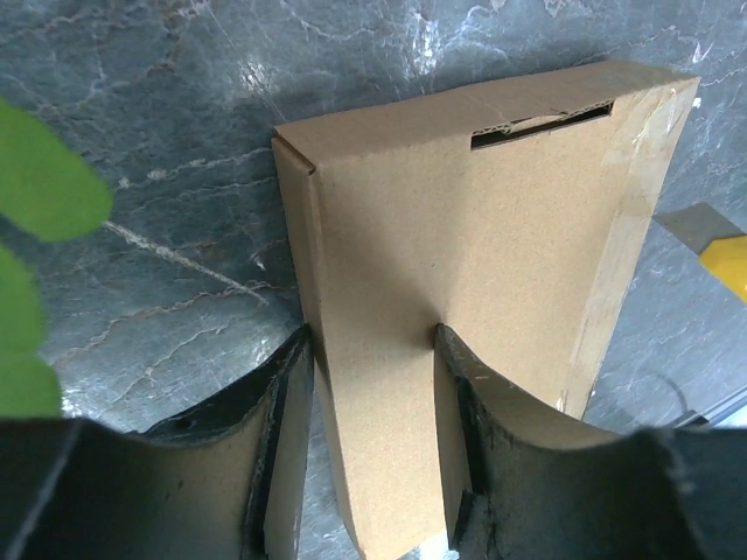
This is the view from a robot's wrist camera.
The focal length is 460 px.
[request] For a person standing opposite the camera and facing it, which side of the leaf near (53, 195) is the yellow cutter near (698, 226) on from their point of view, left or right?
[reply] left
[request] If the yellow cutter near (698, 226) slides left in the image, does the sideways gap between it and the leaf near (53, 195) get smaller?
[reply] yes
